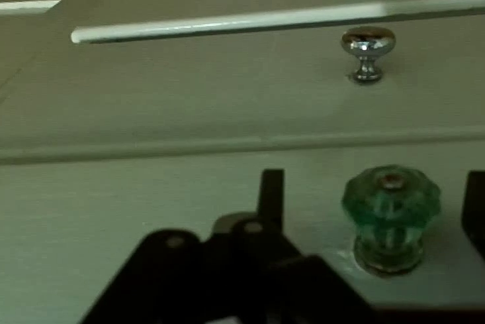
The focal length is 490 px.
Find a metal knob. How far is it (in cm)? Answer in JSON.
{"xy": [369, 41], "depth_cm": 26.7}
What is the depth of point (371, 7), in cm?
37.0
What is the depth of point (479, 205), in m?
0.153
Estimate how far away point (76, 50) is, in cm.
37.9
